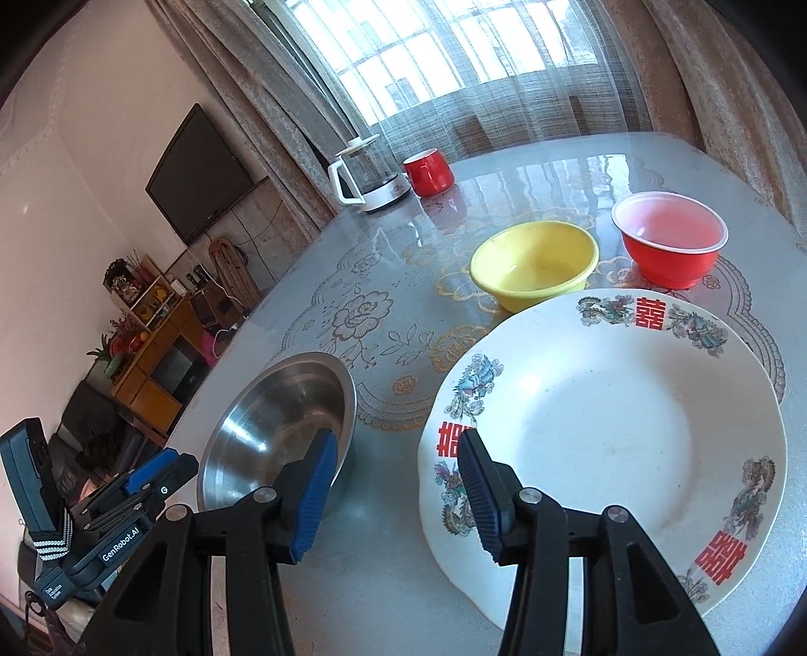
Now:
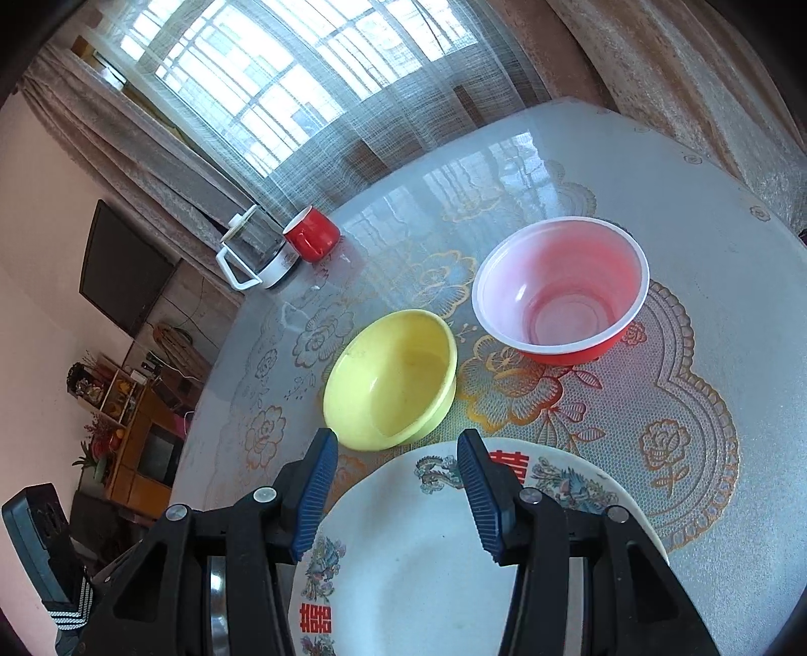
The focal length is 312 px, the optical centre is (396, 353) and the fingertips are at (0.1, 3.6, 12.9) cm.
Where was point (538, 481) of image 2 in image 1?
[673, 321]
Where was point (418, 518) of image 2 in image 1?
[573, 348]
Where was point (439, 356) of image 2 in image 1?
[568, 263]
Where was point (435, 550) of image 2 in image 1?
[582, 383]
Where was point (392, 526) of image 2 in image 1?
[549, 352]
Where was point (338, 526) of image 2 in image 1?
[496, 347]
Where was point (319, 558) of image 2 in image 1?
[472, 375]
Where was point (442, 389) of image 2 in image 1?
[582, 273]
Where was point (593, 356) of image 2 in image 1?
[685, 286]
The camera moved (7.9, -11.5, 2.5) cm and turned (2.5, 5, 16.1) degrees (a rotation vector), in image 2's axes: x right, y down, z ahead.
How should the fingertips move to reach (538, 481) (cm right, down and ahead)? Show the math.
In image 1: (673, 321)
Lens distortion: too large to triangulate
Depth by eye ≈ 12.1 cm
Right of the camera ≈ 6.4 cm
Down from the camera ≈ 5.8 cm
From the fingertips = (right, down, depth) − fingertips = (6.4, 5.8, 12.1) − (0.1, 3.6, 12.9) = (6.3, 2.2, -0.8) cm
Between the fingers? no
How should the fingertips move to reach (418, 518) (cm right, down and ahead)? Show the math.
In image 1: (573, 348)
Lens distortion: too large to triangulate
Depth by eye ≈ 15.5 cm
Right of the camera ≈ 1.2 cm
Down from the camera ≈ 9.2 cm
From the fingertips = (right, down, depth) − fingertips = (1.2, 9.2, 15.5) − (0.1, 3.6, 12.9) = (1.1, 5.6, 2.6) cm
Between the fingers? no
